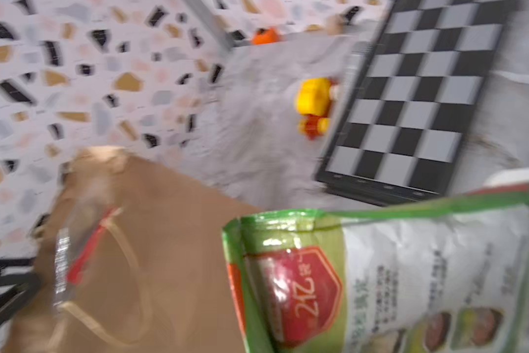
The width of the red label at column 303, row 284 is 1.9 cm.
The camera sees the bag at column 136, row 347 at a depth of 30.4 cm.
